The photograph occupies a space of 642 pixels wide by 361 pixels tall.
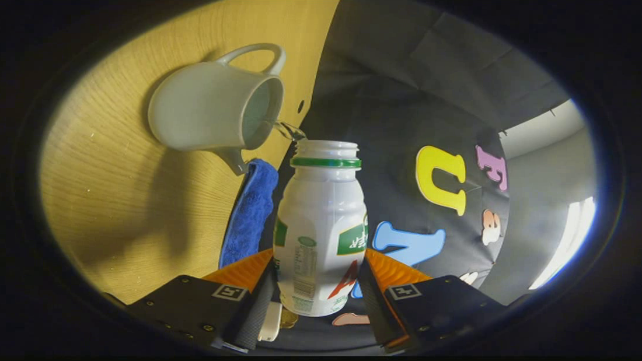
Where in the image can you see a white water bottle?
(321, 230)

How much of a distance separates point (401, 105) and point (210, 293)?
730 mm

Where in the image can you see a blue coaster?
(249,213)

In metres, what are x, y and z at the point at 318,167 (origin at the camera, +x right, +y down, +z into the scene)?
(-0.001, -0.008, 0.092)

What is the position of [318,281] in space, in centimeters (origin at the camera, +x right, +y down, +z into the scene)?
(0.0, 7.2, 9.4)

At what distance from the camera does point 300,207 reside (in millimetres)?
93

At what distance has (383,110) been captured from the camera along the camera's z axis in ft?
1.876

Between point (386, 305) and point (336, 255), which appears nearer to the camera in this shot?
point (386, 305)

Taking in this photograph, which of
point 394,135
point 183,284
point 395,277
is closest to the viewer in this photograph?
point 183,284

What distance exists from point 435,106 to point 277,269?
788 millimetres

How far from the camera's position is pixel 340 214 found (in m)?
0.092

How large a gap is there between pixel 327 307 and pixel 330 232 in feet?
0.261

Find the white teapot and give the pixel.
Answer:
[205,114]

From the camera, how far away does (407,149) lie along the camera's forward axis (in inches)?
22.57

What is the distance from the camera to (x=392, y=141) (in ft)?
1.887

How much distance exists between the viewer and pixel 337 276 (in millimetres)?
96

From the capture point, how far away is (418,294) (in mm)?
57

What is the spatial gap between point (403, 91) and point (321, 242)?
2.293 feet

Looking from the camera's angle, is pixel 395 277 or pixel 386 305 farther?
pixel 395 277

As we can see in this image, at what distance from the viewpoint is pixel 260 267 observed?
9.8 cm
